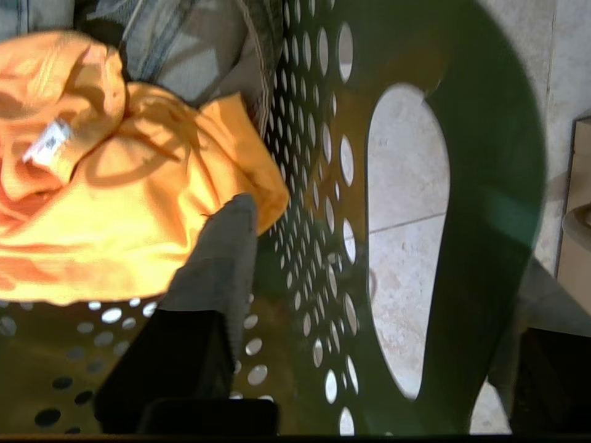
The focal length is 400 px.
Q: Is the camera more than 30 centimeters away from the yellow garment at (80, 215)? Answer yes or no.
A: No.
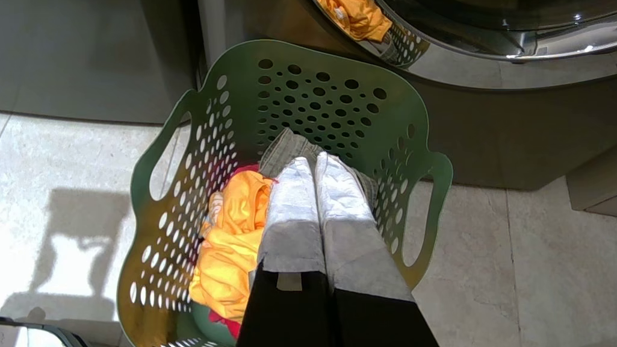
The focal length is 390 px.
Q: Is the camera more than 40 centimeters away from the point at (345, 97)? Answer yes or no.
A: Yes.
